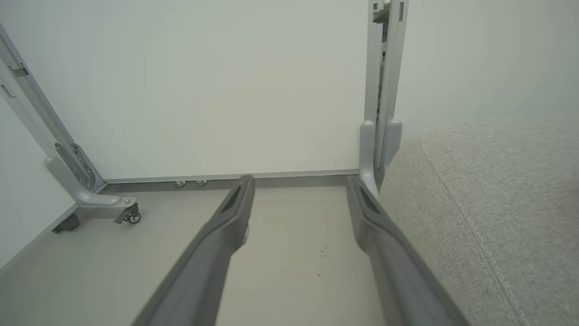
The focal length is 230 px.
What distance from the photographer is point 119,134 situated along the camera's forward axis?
2.439 ft

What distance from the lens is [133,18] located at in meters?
0.545

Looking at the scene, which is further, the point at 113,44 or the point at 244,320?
the point at 113,44

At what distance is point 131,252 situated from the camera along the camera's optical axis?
0.665 m

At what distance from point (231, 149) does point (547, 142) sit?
2.212 feet

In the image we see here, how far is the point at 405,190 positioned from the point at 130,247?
758 mm

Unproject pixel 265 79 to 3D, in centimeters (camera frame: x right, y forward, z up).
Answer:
(-6.0, 59.6, 21.5)

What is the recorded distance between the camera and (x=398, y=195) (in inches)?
13.11

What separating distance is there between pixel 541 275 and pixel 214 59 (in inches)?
25.94

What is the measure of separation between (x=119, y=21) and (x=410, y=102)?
2.472 ft

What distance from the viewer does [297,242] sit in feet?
2.016

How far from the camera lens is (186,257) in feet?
0.228

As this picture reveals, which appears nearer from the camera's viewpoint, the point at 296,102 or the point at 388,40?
the point at 388,40

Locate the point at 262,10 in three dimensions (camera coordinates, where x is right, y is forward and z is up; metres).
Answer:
(-0.060, 0.512, 0.341)

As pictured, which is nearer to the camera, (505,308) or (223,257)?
(223,257)

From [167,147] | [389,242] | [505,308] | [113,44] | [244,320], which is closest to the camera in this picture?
[389,242]

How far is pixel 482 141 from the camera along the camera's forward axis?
11.08 inches

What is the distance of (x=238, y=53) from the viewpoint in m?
0.568

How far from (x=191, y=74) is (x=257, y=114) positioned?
0.199 metres

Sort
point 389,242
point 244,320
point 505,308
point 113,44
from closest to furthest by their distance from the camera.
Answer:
point 389,242
point 505,308
point 244,320
point 113,44

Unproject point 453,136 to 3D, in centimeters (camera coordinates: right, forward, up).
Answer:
(22.6, 31.3, 3.7)

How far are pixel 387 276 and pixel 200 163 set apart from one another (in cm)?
78.1

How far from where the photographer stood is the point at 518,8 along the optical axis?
448mm
